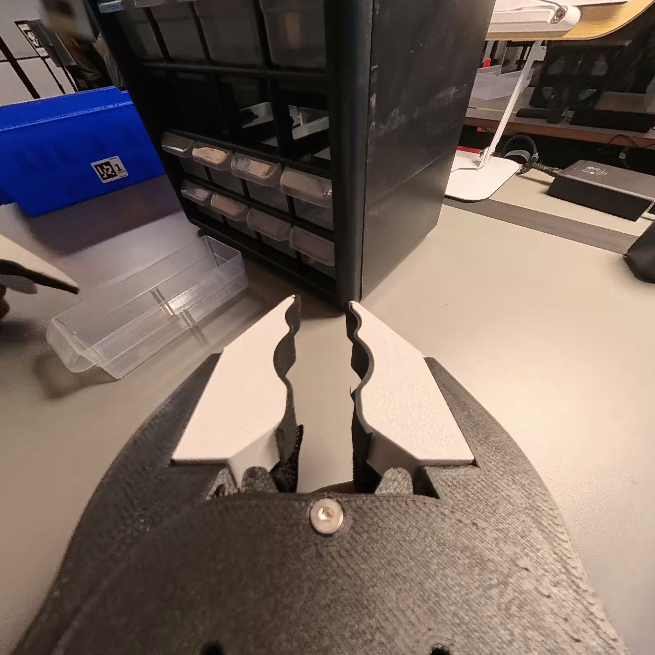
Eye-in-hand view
**Do you think pixel [523, 376] or the black box @ [595, 191] is closer to the camera?**
pixel [523, 376]

**If I drew a straight line from the blue bin @ [63, 148] to the black box @ [595, 191], how long would it be?**
70.0cm

**Is pixel [379, 168] less than 9cm from the camera?**
no

**Of the two, pixel [510, 311] and the blue bin @ [63, 148], which is closest to the camera?**
pixel [510, 311]

**Camera distance of pixel [219, 202]?**
28.4cm

**What's the distance from my viewpoint to pixel [126, 412]?**
19.6cm

